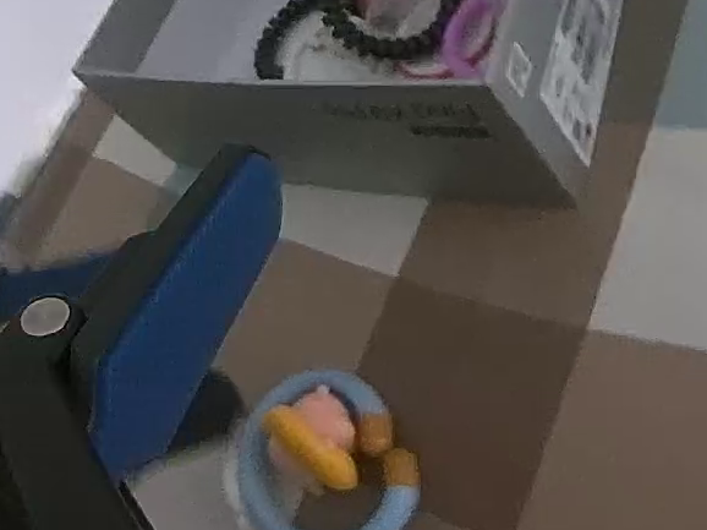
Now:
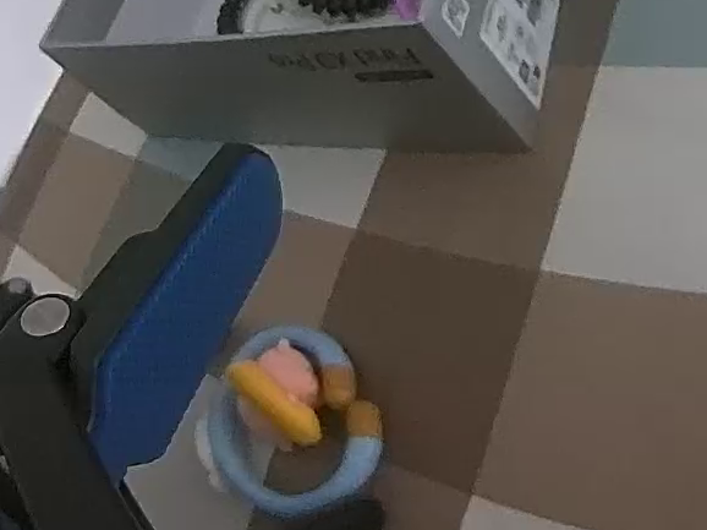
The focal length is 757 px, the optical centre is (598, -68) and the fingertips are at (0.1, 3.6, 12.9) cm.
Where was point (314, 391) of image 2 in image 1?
[351, 437]
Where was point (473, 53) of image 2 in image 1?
[533, 112]
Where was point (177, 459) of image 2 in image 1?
[202, 496]
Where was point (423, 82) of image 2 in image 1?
[479, 139]
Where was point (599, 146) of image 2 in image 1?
[649, 207]
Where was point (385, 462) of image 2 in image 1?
[422, 511]
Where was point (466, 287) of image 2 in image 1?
[509, 340]
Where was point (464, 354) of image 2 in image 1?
[506, 407]
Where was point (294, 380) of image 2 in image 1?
[331, 426]
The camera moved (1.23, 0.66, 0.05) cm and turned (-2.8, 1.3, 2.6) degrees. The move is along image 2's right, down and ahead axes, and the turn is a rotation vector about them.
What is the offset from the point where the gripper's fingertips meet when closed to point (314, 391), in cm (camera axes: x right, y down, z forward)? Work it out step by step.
In image 1: (351, 437)
Lens distortion: too large to triangulate
Depth by eye ≈ 16.1 cm
Right of the camera ≈ -7.4 cm
Down from the camera ≈ 12.0 cm
From the fingertips = (right, down, depth) - fingertips = (-7.4, 12.0, 16.1) - (0.1, 3.6, 12.9) = (-7.5, 8.4, 3.2) cm
Between the fingers? no
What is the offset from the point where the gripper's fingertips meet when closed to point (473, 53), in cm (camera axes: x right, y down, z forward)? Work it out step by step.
In image 1: (533, 112)
Lens distortion: small
Without the rotation = (533, 112) rotated by (2.8, -1.3, -2.6) degrees = (524, 77)
Parallax in x = 524 - 473 = 51 px
Pixels from centre = 524 - 598 = -74 px
Depth = (focal length · move right - pixels from centre · move ahead) / parallax = (757 · 1.23 - (-74) · 0.05) / 51 = (931.11 - (-3.7)) / 51 = 934.81 / 51 = 18.3 cm
Right of the camera = (x - centre x) · depth / focal length = (473 - 598) · 18.3 / 757 = -3.0 cm
Down from the camera = (y - centre y) · depth / focal length = (53 - (-68)) · 18.3 / 757 = 2.9 cm
From the fingertips = (right, down, depth) - fingertips = (-3.0, 2.9, 18.3) - (0.1, 3.6, 12.9) = (-3.1, -0.7, 5.4) cm
Between the fingers? no
